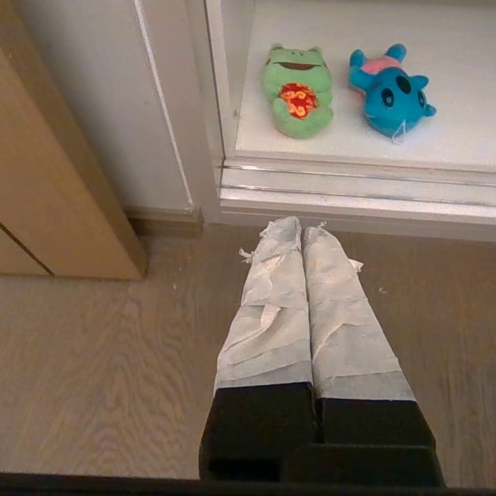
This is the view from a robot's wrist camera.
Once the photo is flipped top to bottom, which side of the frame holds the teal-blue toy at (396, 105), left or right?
right

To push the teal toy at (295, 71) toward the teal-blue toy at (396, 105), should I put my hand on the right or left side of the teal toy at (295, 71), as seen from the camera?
left

